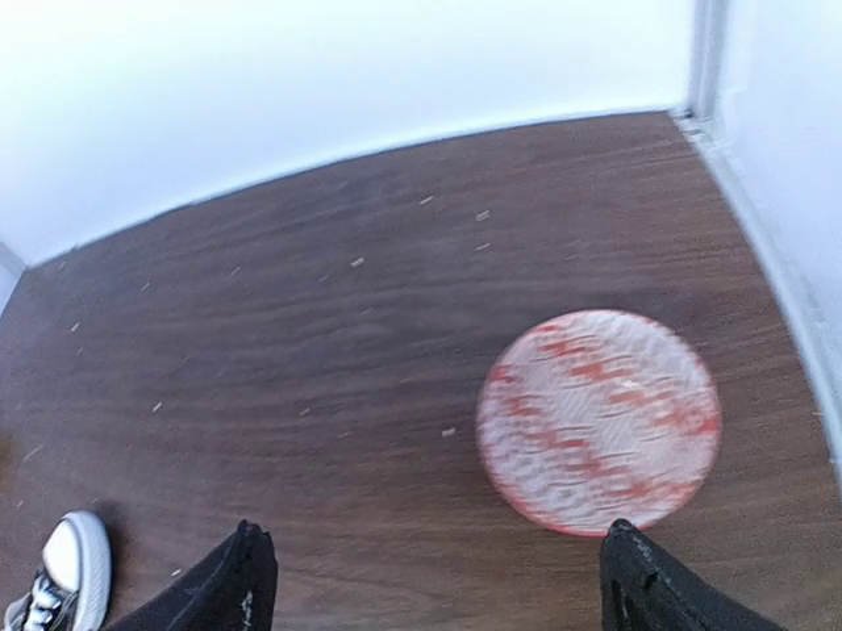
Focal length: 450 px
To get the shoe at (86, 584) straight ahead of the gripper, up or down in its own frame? down
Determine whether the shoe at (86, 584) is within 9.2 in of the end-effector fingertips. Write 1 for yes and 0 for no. 0
